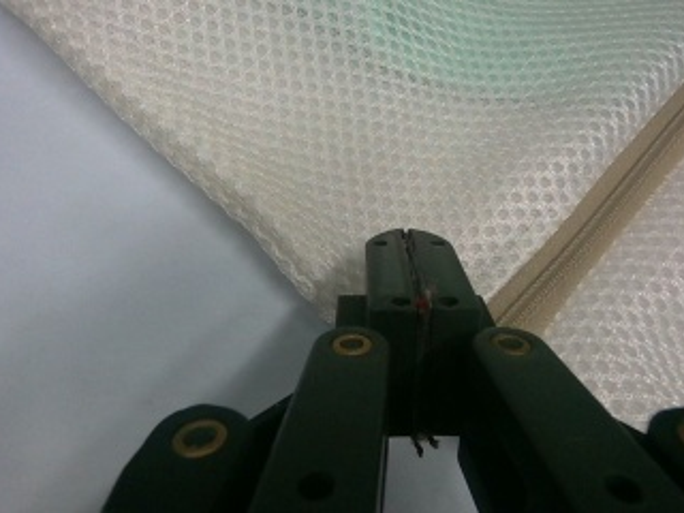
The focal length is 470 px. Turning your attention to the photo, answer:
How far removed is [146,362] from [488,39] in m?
0.130

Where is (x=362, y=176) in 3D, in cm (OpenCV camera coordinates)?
(0.5, -2.1, 12.2)

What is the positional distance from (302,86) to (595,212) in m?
0.086

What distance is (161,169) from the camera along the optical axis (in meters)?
0.120

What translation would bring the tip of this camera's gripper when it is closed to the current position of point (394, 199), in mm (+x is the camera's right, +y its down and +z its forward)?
(-1, -22, 8)

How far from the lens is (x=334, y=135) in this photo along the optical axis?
126 mm

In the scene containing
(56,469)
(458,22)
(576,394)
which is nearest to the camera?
(576,394)

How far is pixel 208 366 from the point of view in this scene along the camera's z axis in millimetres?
104

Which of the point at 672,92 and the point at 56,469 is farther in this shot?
the point at 672,92

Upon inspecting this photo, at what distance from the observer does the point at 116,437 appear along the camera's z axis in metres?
0.097

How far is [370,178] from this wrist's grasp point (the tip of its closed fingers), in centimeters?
3.0

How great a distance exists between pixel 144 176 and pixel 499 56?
107mm

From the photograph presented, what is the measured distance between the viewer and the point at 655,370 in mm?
98

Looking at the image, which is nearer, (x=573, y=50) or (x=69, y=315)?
(x=69, y=315)

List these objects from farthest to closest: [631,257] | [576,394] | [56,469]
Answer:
[631,257]
[56,469]
[576,394]

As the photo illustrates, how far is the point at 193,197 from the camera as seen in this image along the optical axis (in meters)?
0.118

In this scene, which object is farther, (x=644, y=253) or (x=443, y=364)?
(x=644, y=253)

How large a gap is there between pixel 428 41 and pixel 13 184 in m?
0.117

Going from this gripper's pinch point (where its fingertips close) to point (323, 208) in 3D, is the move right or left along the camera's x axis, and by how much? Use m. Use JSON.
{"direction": "left", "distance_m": 0.019}

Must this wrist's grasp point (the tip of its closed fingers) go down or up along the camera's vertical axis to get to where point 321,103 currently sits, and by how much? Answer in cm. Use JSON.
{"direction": "up", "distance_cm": 5.0}

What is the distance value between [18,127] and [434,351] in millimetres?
119

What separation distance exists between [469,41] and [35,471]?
0.153m

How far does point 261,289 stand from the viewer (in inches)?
4.36

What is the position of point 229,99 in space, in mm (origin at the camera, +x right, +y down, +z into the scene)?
(-30, -42, 124)

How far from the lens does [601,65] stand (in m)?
0.134

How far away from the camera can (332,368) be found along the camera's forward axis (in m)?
0.065

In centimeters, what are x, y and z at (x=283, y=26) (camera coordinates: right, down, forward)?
(-1.6, -6.5, 13.1)
